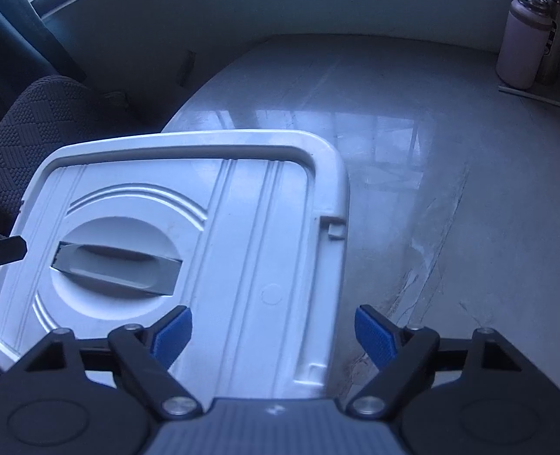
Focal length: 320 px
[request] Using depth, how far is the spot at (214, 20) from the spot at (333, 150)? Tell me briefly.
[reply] I get 62.8cm.
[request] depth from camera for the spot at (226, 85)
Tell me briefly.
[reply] Its depth is about 58.3cm.
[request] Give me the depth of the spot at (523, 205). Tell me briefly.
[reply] It's 34.4cm away.
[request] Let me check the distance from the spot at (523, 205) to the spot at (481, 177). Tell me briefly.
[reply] Roughly 7.3cm in a straight line.
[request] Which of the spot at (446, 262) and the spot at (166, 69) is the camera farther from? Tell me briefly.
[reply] The spot at (166, 69) sits farther back.
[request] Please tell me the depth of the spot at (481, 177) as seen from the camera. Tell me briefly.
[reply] Somewhere near 37.7cm.
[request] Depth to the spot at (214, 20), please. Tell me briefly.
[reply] Looks like 63.1cm.
